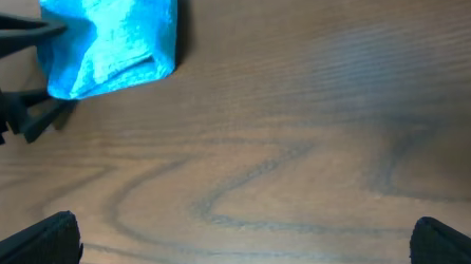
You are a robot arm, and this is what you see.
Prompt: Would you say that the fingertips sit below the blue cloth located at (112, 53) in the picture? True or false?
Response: true

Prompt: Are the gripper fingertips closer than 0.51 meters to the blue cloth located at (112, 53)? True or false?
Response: true

